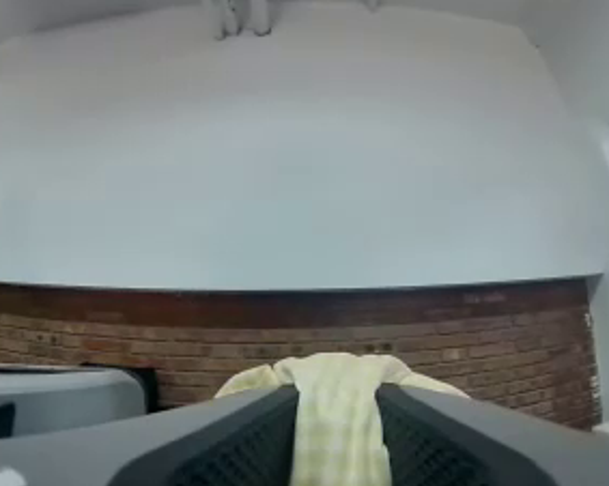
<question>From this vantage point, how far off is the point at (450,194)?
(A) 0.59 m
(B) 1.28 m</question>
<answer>(B) 1.28 m</answer>
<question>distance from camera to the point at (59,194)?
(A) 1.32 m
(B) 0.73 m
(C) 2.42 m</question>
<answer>(A) 1.32 m</answer>
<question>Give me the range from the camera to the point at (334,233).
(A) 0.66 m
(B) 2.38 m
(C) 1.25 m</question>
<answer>(C) 1.25 m</answer>
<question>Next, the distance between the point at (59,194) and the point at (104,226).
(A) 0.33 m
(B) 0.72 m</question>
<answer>(A) 0.33 m</answer>
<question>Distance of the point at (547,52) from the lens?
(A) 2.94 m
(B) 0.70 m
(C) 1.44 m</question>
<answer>(C) 1.44 m</answer>
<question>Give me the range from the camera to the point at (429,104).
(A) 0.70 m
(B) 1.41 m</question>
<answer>(B) 1.41 m</answer>
